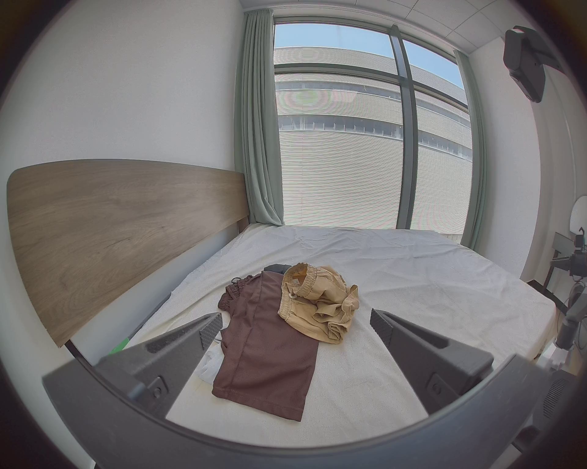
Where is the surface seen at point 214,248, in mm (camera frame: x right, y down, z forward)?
(-483, 83, 907)

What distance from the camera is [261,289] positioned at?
462 millimetres

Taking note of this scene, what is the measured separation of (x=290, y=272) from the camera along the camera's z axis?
0.536 metres

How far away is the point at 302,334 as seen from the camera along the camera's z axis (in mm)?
354

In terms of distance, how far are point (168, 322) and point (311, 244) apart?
2.732ft

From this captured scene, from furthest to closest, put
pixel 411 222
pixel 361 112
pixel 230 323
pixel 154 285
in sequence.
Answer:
pixel 411 222
pixel 361 112
pixel 154 285
pixel 230 323

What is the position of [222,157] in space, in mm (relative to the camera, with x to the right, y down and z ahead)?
(-524, -573, 1040)

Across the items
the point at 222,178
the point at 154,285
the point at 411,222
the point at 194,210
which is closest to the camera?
the point at 154,285

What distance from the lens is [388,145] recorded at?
4.364 feet

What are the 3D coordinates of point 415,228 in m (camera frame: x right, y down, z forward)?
(1.314, -0.074, 1.438)

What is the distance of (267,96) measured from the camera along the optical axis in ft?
3.534

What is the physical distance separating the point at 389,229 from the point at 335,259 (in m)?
0.955

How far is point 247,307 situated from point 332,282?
0.248 m

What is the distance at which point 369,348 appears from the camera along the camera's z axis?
0.326 metres

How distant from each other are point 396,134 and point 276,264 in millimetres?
1754

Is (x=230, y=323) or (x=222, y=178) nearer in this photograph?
(x=230, y=323)

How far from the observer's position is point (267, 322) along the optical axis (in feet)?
1.202

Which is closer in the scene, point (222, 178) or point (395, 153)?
point (222, 178)

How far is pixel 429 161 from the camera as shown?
1232 millimetres

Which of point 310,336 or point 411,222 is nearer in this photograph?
point 310,336

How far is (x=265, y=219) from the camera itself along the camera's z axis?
1.391 m

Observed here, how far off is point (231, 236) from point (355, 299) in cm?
99.3

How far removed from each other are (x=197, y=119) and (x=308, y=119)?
100.3cm
